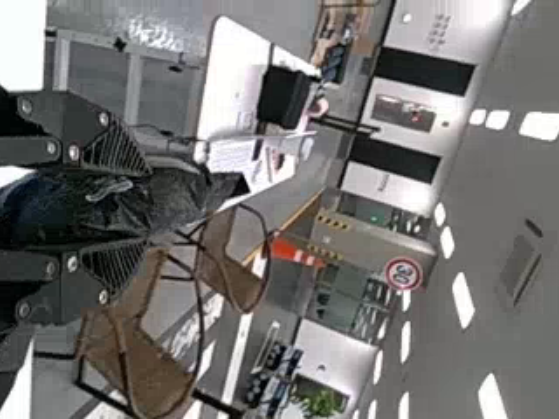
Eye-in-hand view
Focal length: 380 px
Prompt: In this picture, how far from the camera is the spot at pixel (554, 61)? In meters, please. Reply in plain English.
Response: 4.83 meters, roughly.

Prompt: Compared with the spot at pixel (213, 95), is the spot at pixel (409, 393) farther from the camera? Reply YES or NO.
Response: YES

Prompt: Please determine whether the spot at pixel (247, 309) is closer to the camera than the spot at pixel (537, 278). Reply YES or NO.
Response: YES

Prompt: Which of the two, the spot at pixel (317, 318) or the spot at pixel (86, 25), is further from the camera? Reply in plain English.
Response: I'd go with the spot at pixel (317, 318).

Prompt: Could you work out the distance between the spot at pixel (317, 318) and the spot at pixel (247, 309)? In meters, please. Reply in plain English.
Response: Approximately 9.52 meters.

Prompt: What's the 3D distance the spot at pixel (537, 278) to the spot at pixel (409, 393)? In meters, please. Reply in plain English.
Response: Around 3.51 meters, point to point.

